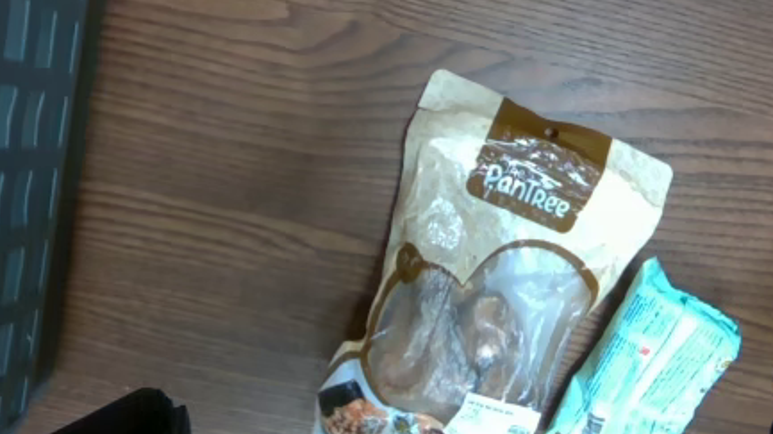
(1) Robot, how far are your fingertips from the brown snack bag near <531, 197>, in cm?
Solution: 25.0cm
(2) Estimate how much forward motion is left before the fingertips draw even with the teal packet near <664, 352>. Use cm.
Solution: 19.9cm
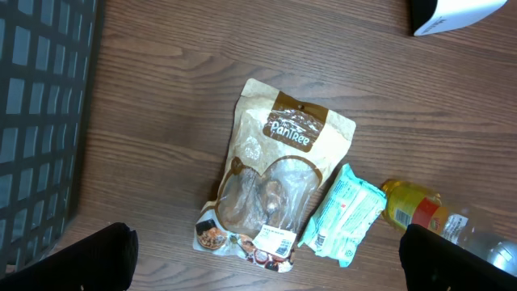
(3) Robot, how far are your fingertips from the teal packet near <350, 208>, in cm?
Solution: 27.5cm
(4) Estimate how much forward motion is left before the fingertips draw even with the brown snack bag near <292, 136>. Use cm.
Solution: 23.8cm
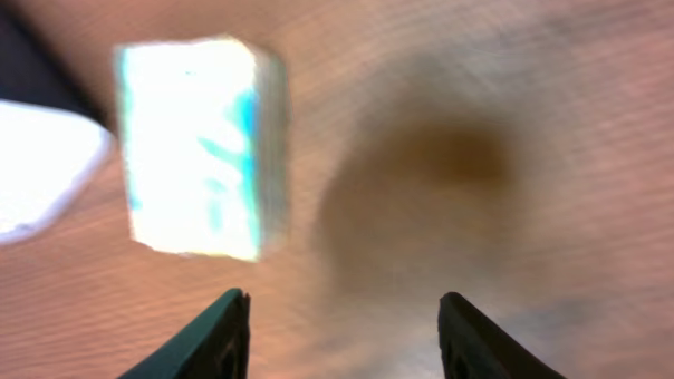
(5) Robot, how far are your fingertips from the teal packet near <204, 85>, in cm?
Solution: 8.7cm
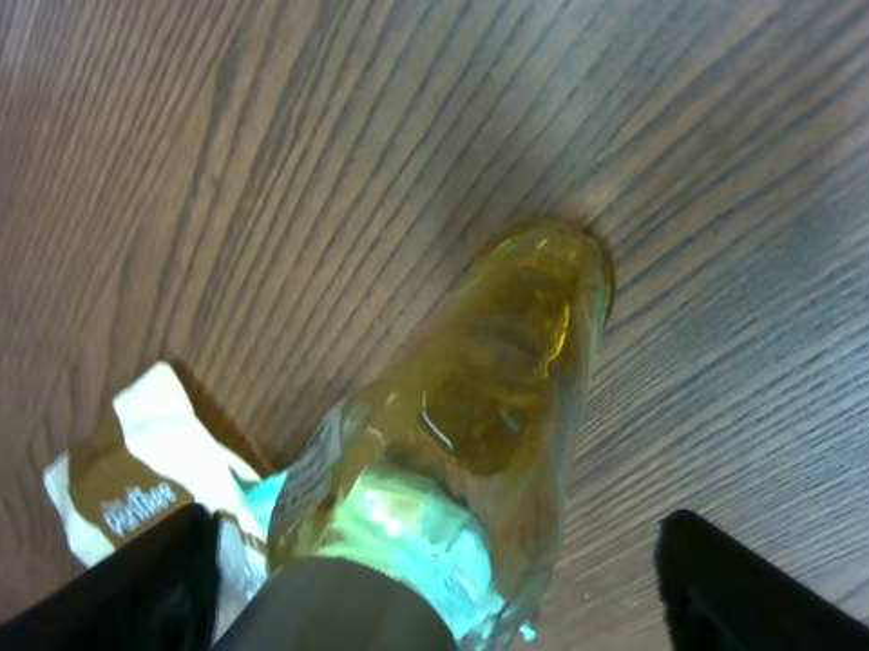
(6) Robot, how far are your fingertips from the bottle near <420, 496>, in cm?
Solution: 2.5cm
